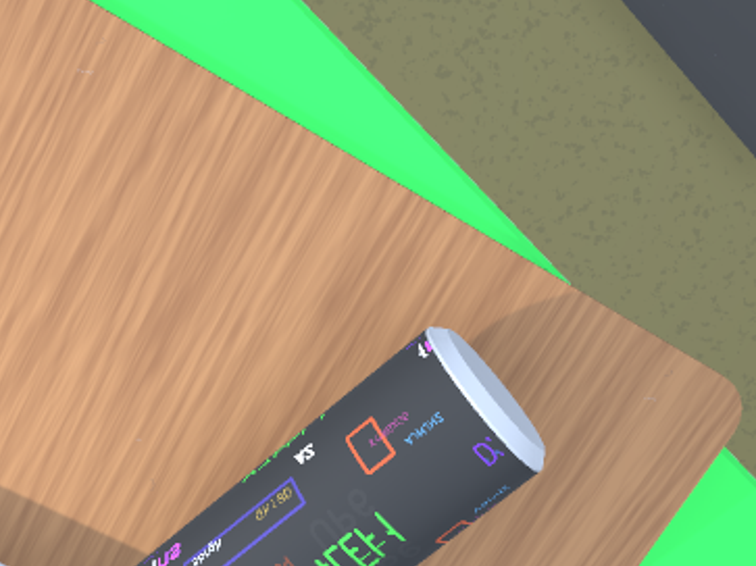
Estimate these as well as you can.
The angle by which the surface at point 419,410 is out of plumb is 54°.
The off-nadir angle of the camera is 11°.
